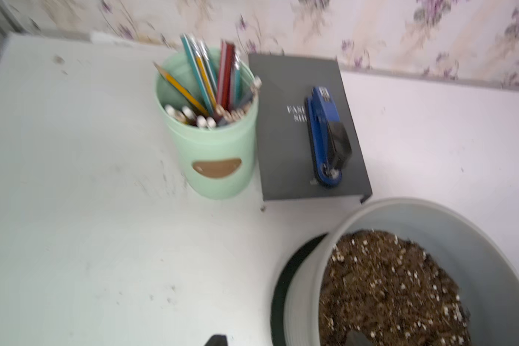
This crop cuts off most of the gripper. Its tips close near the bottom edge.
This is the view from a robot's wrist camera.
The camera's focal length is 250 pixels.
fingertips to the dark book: 31.8 centimeters
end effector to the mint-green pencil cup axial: 20.7 centimeters
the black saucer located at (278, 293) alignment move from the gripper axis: left: 1.5 centimeters; down: 16.8 centimeters
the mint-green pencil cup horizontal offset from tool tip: left: 8.2 centimeters
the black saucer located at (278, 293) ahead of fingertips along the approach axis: 19.1 centimeters
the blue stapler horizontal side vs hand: right
